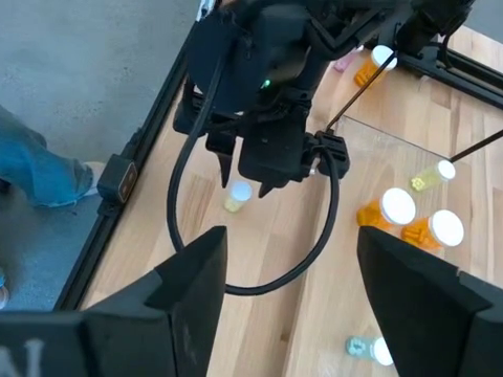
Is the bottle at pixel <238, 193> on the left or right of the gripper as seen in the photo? Left!
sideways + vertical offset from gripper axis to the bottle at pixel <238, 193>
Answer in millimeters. The gripper should go 31 millimeters to the left and 96 millimeters down.
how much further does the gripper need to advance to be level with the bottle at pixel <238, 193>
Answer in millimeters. Looks like 289 millimeters.
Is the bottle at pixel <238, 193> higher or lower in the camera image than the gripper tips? In the camera image, the bottle at pixel <238, 193> appears higher than the gripper tips.
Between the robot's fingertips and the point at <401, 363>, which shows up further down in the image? The point at <401, 363> is further down in the image.
